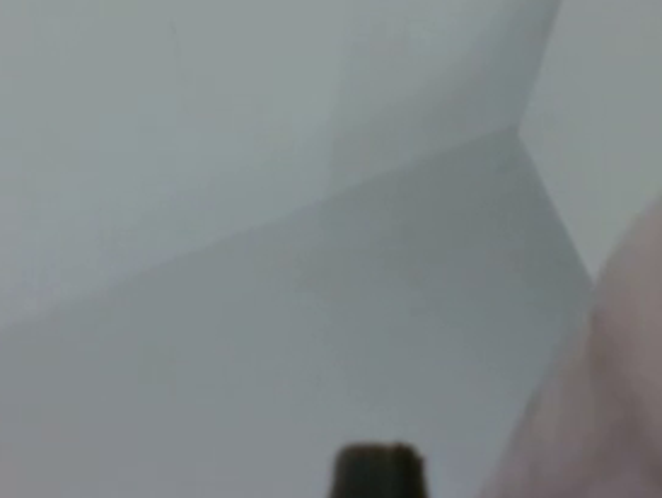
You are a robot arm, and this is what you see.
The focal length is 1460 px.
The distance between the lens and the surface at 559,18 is 1.008m.
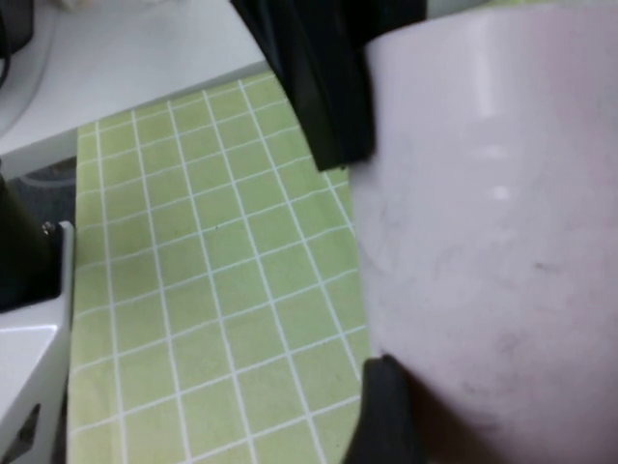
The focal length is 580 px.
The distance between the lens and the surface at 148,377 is 0.416m.
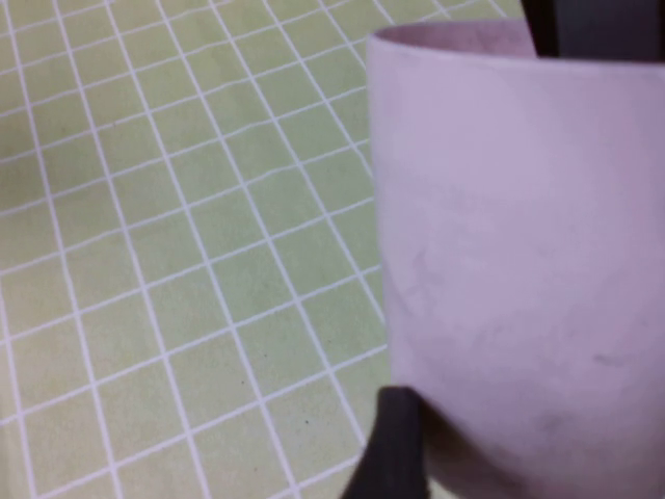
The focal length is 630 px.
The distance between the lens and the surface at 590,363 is 0.089m.
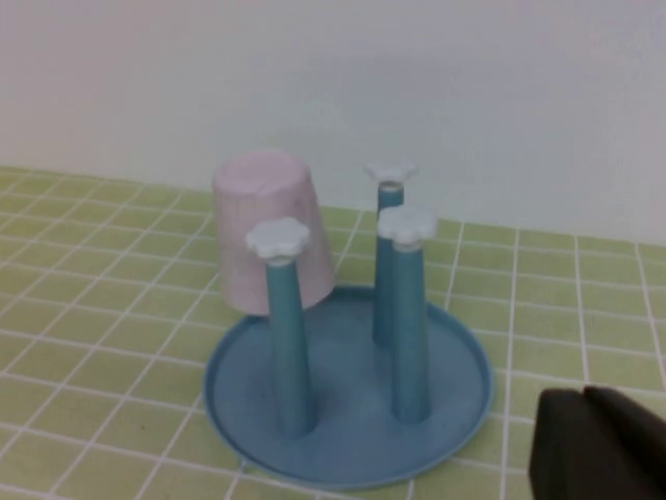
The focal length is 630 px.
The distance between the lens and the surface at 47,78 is 0.672m.
